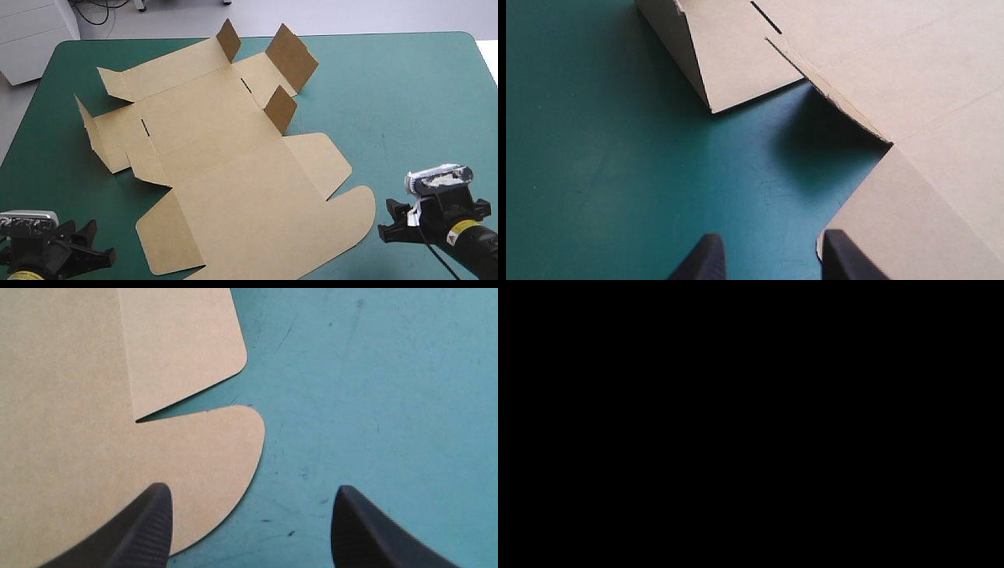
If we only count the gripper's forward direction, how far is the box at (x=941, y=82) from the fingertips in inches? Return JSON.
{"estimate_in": 9.9}
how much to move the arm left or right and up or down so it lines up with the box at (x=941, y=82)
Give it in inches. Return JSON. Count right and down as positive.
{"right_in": 5.8, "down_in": -0.1}
